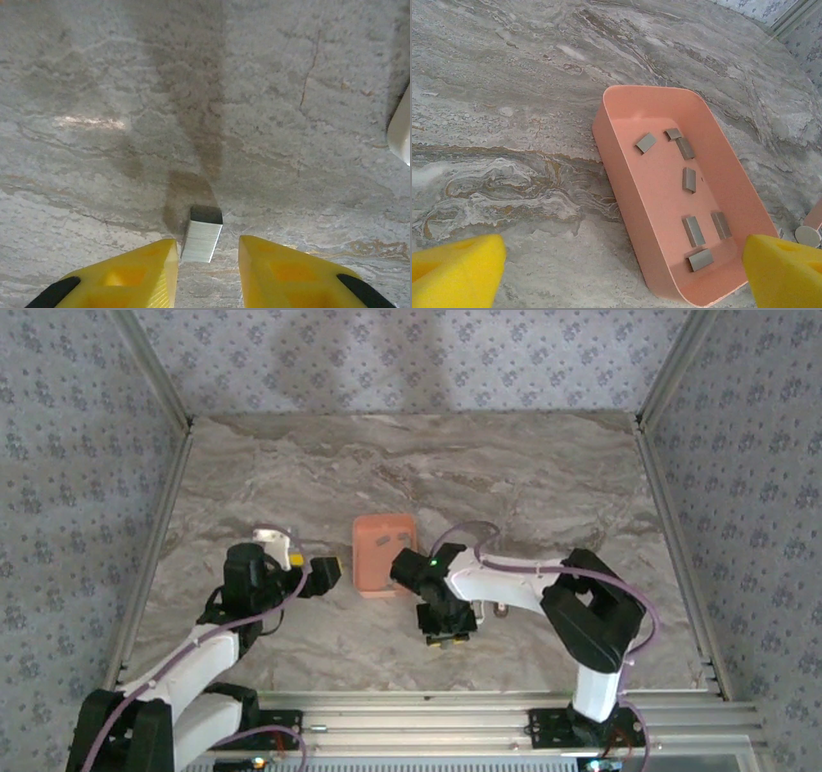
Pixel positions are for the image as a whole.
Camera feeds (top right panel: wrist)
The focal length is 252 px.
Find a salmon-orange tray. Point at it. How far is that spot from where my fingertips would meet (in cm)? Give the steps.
Where the fingertips would meet: pixel (623, 249), depth ~ 9.3 cm
Salmon-orange tray: pixel (604, 138), depth ~ 21.1 cm
Ahead = object depth - fingertip depth = 21.1 - 9.3 = 11.8 cm
Right of the fingertips ~ -1.4 cm
Down from the fingertips ~ -4.8 cm
Straight-line distance = sqrt(ahead**2 + right**2 + down**2) = sqrt(11.8**2 + (-1.4)**2 + (-4.8)**2) = 12.8 cm
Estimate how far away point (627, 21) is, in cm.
37.3
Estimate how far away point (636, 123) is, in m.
0.27
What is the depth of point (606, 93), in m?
0.21
